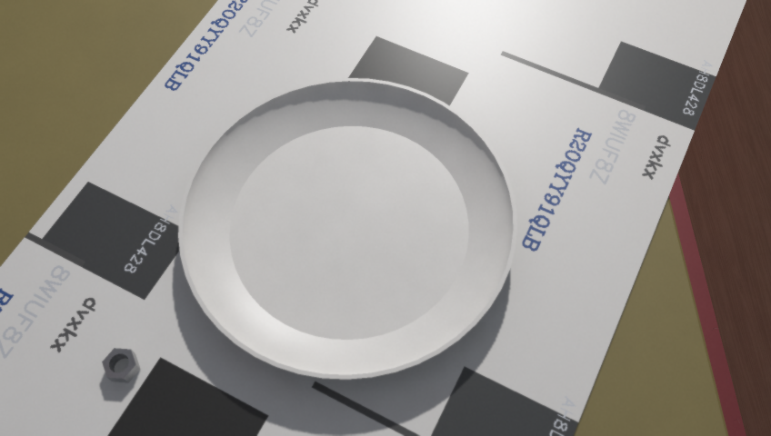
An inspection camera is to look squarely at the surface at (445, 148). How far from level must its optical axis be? 66 degrees
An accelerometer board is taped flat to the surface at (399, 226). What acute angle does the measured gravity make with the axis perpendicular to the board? 0 degrees
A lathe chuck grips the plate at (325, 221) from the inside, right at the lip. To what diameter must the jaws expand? 186 millimetres
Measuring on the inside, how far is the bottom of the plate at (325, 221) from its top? 15 millimetres
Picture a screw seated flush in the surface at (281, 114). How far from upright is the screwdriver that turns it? 31 degrees
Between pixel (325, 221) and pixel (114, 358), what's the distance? 137 millimetres
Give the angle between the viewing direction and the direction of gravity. 27 degrees
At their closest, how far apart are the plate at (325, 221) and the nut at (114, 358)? 44 millimetres
